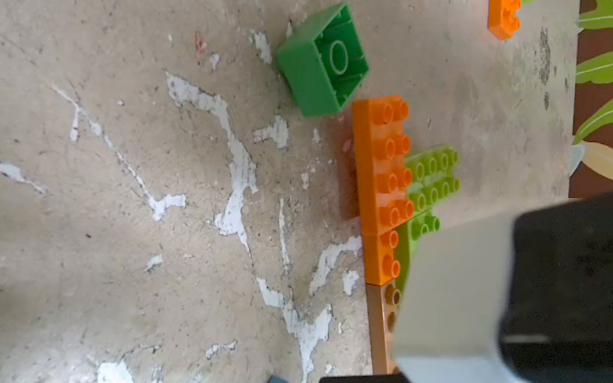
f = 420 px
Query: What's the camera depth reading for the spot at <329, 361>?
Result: That's 22.6 cm.
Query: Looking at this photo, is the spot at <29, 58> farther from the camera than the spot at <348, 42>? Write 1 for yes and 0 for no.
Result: 0
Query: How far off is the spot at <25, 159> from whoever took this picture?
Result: Somewhere near 10.6 cm.
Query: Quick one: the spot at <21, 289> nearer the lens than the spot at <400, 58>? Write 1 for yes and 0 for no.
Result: 1
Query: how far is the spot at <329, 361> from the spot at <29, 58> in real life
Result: That's roughly 19.0 cm.
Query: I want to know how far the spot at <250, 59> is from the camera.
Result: 17.8 cm.
